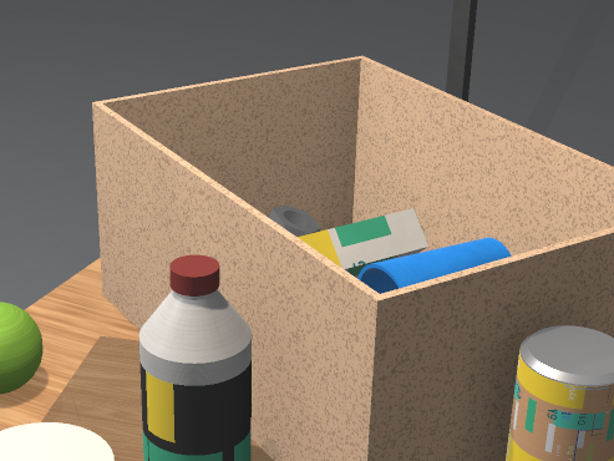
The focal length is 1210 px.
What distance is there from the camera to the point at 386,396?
2.290 feet

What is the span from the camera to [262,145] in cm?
105.0

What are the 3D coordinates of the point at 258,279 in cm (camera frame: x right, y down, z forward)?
(-3.1, 3.2, 77.7)

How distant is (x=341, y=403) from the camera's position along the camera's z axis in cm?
72.0

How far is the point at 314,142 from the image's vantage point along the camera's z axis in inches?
42.57

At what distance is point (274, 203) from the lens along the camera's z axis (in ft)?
3.549

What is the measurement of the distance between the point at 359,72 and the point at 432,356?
430 mm

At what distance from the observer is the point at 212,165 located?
3.377 feet

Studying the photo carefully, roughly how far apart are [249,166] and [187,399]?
0.361 m

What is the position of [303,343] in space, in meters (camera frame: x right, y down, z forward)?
(-0.002, 0.069, 0.745)

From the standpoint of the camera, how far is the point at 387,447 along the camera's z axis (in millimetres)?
715

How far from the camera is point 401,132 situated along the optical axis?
41.22 inches

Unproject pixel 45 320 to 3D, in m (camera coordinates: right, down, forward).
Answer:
(-0.213, 0.073, 0.979)

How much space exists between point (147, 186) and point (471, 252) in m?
0.243

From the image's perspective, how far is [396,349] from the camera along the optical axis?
2.256 feet
